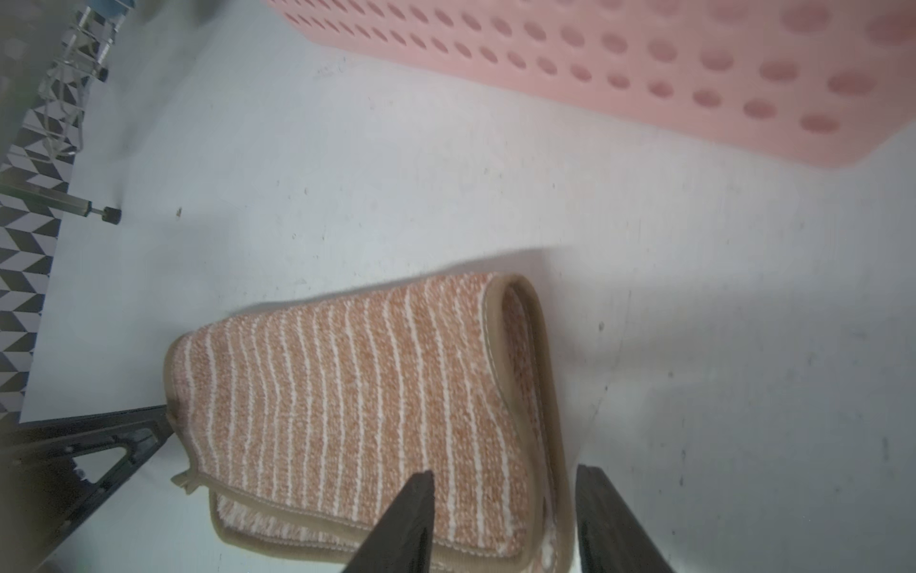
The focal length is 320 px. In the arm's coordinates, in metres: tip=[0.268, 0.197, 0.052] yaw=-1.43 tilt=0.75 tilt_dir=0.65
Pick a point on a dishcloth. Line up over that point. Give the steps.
Dishcloth: pixel (357, 397)
Spot straight below the gripper: (510, 451)
Gap right in the image ≈ -0.078 m
Gap up in the image ≈ 0.014 m
Image right, in the arm's axes = (cos(yaw), sin(yaw)) = (cos(-1.43), sin(-1.43)) = (0.140, -0.990)
Image up, in the arm's axes = (-sin(yaw), cos(yaw)) = (0.990, 0.140)
Move = gap right * image right + gap up * image up = -0.078 * (0.140, -0.990) + 0.014 * (0.990, 0.140) = (0.003, 0.079) m
Goal = tip + move = (0.268, 0.197) + (0.003, 0.079) = (0.271, 0.276) m
Distance to move = sqrt(0.003^2 + 0.079^2) = 0.079 m
Lined up before moving (within 0.02 m)? 0.079 >= 0.02, so no
